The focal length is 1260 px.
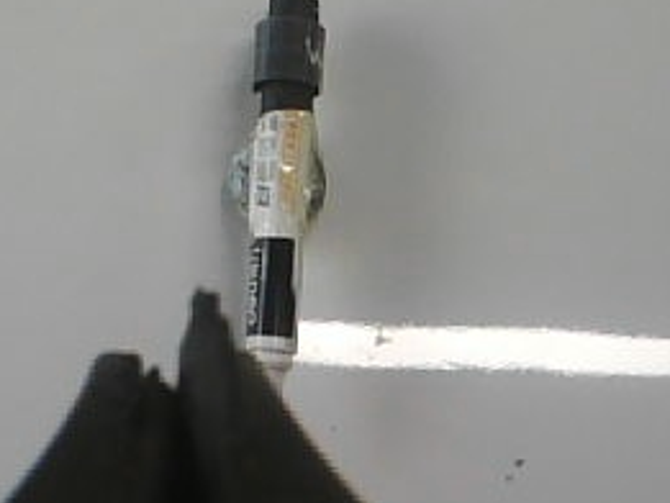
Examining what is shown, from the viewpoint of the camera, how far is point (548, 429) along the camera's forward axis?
0.385 metres

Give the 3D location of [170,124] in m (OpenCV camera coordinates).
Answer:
(-0.050, -0.039, 0.384)

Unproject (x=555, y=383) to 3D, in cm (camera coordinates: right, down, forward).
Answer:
(6.4, 3.8, 38.7)

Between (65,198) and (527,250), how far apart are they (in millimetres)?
141

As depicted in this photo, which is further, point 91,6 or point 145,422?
point 91,6

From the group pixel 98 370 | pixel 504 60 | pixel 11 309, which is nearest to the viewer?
pixel 98 370

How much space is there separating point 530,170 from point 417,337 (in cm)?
6.3

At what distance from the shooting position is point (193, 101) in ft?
1.266

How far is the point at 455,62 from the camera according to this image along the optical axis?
0.398 metres

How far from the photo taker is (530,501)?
0.381 meters

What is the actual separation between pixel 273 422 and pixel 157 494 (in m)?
0.012

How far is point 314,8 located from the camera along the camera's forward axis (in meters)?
0.372

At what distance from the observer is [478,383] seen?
384 millimetres

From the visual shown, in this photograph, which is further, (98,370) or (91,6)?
(91,6)

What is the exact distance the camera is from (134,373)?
0.399ft

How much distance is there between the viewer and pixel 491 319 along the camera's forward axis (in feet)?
1.271

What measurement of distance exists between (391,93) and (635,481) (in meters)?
0.134

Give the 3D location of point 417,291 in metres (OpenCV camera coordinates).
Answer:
(0.024, 0.012, 0.386)

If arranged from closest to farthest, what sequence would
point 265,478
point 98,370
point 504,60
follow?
point 265,478, point 98,370, point 504,60

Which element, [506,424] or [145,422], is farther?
[506,424]

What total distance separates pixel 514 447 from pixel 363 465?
4.5 cm

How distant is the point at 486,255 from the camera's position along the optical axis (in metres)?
0.390

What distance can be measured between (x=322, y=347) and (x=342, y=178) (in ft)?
0.171
